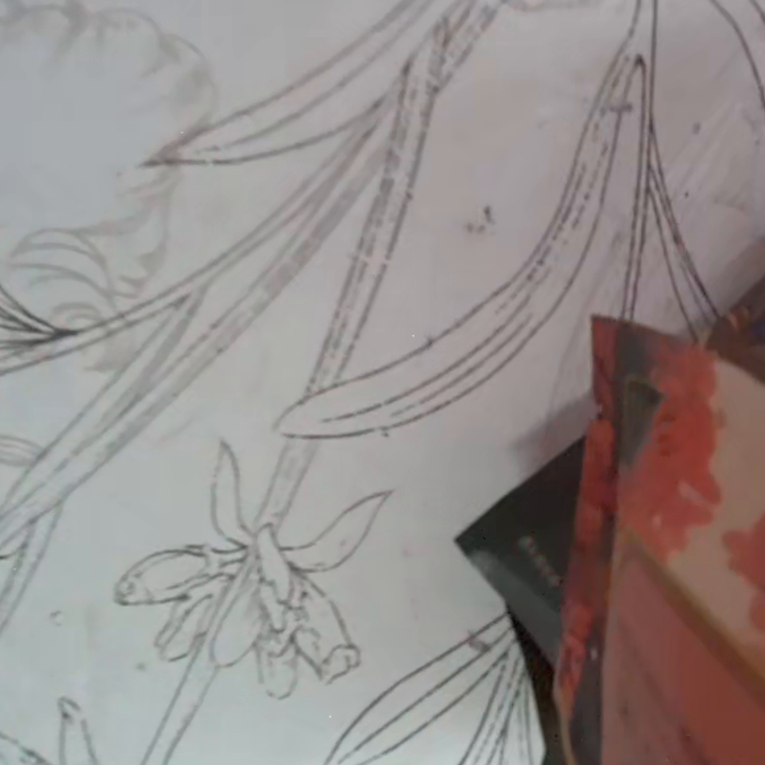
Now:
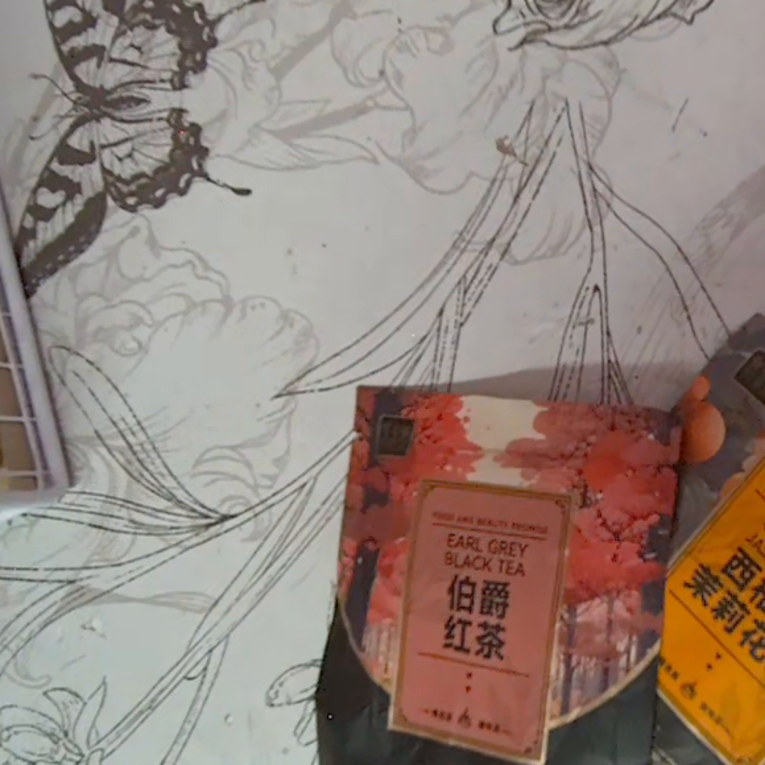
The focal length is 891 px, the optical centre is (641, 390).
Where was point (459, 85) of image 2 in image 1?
out of view
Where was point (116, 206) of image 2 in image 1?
out of view
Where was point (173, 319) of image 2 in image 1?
out of view
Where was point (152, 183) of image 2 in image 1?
out of view
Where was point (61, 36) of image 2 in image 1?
out of view
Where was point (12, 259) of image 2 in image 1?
out of view
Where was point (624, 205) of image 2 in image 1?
out of view
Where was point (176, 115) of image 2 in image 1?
out of view
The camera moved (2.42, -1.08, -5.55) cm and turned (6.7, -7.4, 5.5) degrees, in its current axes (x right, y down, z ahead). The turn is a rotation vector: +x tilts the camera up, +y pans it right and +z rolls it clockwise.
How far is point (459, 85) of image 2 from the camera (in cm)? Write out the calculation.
In image 1: out of view, so can't triangulate
Depth ≈ 20.7 cm
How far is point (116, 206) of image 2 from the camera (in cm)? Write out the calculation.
In image 1: out of view, so can't triangulate
Depth ≈ 22.1 cm
